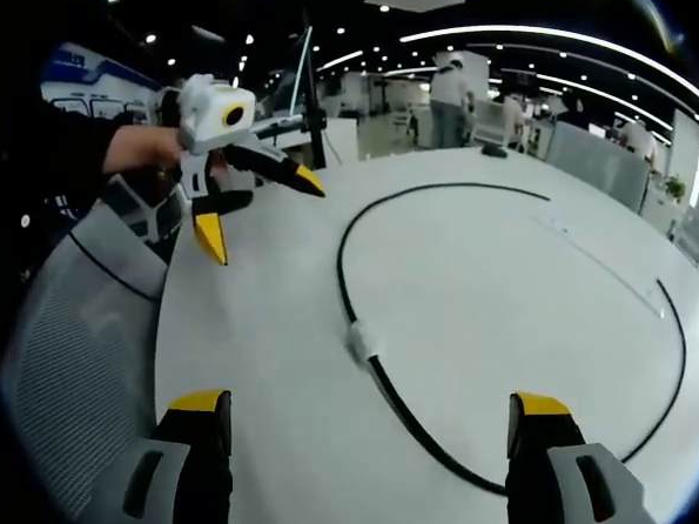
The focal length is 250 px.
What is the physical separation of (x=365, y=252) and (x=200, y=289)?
8.57 inches

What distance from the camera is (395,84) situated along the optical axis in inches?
163.38

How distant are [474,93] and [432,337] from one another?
330.3 cm

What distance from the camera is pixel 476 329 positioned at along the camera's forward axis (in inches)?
7.73

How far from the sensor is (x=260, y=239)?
36.0cm

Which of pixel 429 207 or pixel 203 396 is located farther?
pixel 429 207

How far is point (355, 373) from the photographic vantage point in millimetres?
178

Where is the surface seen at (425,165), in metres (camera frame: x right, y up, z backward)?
(0.200, 0.260, -0.606)

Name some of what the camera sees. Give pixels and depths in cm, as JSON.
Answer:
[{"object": "gland", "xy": [360, 341], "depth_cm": 18.2}]

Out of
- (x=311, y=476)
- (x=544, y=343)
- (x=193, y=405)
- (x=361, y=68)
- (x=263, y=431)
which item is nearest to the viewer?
(x=193, y=405)

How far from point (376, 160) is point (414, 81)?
16.366ft

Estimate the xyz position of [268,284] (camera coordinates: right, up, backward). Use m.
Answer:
(-0.092, -0.025, -0.273)

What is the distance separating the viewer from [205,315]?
0.24 meters

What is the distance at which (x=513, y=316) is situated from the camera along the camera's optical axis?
0.20 m

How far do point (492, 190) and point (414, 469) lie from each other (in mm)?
516

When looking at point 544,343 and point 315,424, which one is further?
point 544,343

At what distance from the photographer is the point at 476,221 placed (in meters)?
0.35

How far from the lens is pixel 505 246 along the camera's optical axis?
0.29 metres
